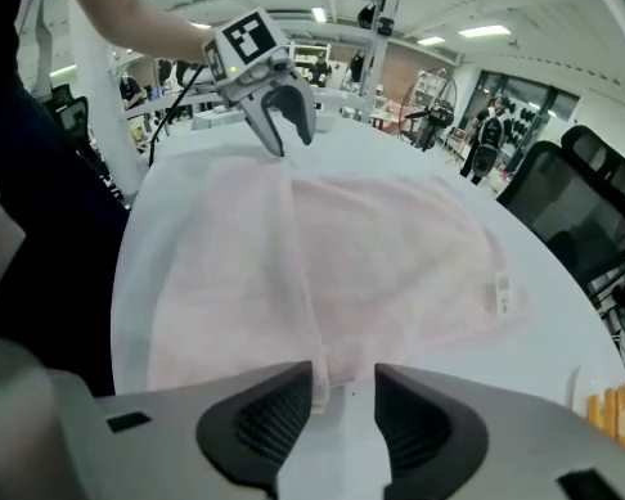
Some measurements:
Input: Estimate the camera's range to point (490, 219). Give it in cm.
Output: 27.4 centimetres
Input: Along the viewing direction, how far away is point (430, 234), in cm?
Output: 22.3 centimetres
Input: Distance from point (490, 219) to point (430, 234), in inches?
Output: 7.6 inches
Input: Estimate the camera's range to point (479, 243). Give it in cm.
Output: 22.1 centimetres
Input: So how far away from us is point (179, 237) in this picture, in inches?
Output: 8.4 inches
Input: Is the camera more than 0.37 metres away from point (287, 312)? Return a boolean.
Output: false
